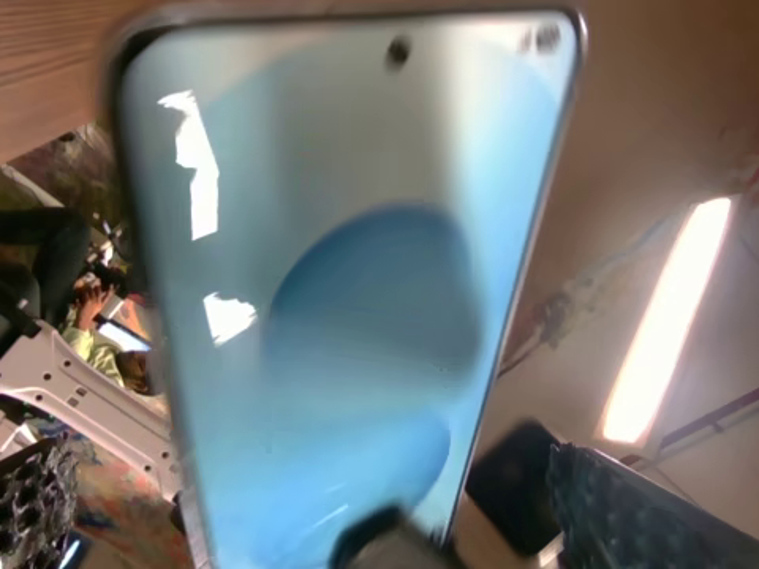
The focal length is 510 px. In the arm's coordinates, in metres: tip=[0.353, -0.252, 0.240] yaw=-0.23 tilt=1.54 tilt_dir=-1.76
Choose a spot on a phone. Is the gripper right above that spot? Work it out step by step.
Phone: pixel (339, 141)
Going straight down, the gripper lands at: (264, 431)
Error right in the image ~ 0.047 m
Error up in the image ~ -0.001 m
Image right, in the arm's axes = (cos(yaw), sin(yaw)) = (cos(-0.23), sin(-0.23)) = (0.974, -0.228)
Image up, in the arm's axes = (-sin(yaw), cos(yaw)) = (0.228, 0.974)
Move = error right * image right + error up * image up = 0.047 * (0.974, -0.228) + (-0.001) * (0.228, 0.974) = (0.046, -0.012) m
Goal = tip + move = (0.353, -0.252) + (0.046, -0.012) = (0.399, -0.264) m
Length of the move = sqrt(0.046**2 + (-0.012)**2) = 0.048 m
Lined up (within 0.02 m)? 0.048 >= 0.02, so no
